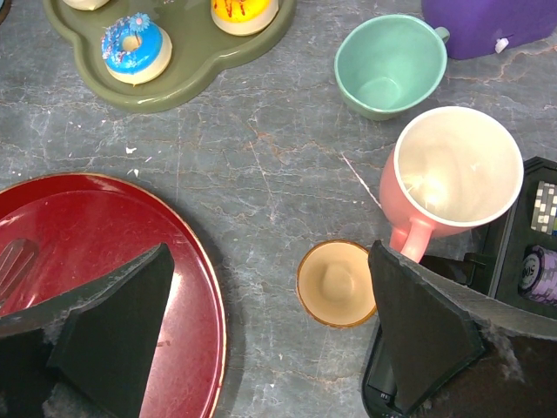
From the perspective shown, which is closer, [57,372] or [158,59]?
[57,372]

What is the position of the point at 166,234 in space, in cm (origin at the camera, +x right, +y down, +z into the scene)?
(-10.4, 2.4, 34.8)

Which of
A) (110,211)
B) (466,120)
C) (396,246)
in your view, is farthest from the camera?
(110,211)

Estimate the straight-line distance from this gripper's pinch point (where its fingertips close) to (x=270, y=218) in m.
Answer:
0.200

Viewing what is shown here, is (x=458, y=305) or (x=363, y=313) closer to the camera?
(x=458, y=305)

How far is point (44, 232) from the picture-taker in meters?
0.358

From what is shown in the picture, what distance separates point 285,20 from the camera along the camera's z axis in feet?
1.259

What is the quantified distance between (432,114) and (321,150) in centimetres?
12.6

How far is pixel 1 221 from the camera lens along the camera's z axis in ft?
1.189

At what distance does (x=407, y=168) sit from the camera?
329 mm

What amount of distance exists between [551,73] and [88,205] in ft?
1.530

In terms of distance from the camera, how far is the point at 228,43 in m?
0.385

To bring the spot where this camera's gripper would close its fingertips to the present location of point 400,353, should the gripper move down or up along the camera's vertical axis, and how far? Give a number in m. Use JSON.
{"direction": "down", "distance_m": 0.026}

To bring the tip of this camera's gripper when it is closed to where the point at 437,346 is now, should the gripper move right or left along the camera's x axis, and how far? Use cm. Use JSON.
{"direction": "right", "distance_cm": 4.1}

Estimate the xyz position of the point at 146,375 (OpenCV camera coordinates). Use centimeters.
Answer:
(-4.2, 5.3, 11.8)

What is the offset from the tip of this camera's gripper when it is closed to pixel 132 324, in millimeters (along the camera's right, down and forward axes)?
(-38, 15, -44)

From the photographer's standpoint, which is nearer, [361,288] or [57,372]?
[57,372]

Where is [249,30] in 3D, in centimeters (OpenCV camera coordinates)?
(-2.9, -17.9, 37.8)

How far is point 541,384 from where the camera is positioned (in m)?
0.056

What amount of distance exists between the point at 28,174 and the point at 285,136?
0.868 ft

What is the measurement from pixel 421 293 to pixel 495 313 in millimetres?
19

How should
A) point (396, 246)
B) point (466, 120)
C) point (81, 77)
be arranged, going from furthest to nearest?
point (81, 77) → point (396, 246) → point (466, 120)

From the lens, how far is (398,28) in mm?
328

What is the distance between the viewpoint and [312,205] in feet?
1.146

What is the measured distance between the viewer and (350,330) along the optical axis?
0.320m

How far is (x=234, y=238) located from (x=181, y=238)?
0.049 m

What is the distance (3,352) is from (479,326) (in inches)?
3.21
